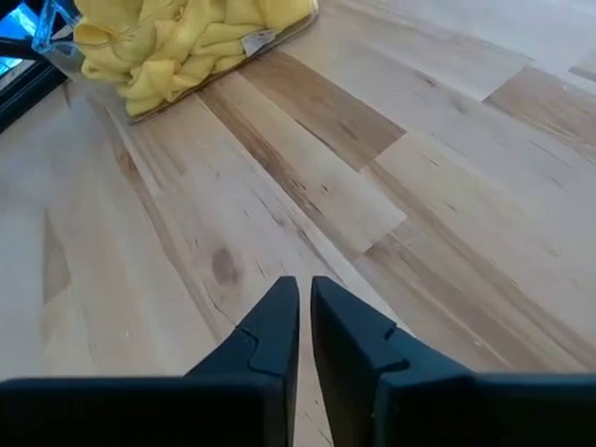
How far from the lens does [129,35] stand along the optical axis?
338 millimetres

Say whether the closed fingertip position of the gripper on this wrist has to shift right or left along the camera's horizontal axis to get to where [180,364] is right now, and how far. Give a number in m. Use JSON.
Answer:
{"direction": "left", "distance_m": 0.077}

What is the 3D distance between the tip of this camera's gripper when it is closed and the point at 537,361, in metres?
0.136

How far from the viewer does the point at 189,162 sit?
347 millimetres

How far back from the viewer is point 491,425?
1.45 inches

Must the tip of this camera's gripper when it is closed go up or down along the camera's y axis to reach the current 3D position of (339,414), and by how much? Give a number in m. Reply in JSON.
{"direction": "down", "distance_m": 0.019}

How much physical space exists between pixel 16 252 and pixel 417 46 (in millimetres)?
408

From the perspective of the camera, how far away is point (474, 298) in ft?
0.686

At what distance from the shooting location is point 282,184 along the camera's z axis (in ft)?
0.964

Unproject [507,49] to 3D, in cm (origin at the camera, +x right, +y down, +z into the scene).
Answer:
(14.1, -11.9, 28.2)

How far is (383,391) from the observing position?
58 mm

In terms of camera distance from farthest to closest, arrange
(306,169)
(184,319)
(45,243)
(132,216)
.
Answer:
(45,243)
(132,216)
(306,169)
(184,319)

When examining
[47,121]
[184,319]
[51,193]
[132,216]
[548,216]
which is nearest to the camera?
[548,216]

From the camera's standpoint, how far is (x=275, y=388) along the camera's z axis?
1.53 inches

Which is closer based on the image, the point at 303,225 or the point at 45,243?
the point at 303,225

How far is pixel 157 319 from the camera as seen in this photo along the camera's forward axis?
27.2 centimetres

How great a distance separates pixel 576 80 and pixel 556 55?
2.6 cm

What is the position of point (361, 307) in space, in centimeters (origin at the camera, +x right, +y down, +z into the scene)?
(1.3, 1.8, 8.6)

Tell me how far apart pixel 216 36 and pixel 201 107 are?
65 mm

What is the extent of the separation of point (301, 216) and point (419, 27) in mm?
185

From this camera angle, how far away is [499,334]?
19.7cm

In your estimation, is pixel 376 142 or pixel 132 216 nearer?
pixel 376 142

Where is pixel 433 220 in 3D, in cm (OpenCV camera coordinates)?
(7.8, -0.2, 23.8)

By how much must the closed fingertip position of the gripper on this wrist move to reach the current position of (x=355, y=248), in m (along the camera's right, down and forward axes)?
(0.032, -0.003, 0.137)

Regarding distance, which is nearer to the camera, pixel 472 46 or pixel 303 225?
pixel 303 225

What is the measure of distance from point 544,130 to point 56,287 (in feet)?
1.226

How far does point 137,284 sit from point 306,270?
135 mm
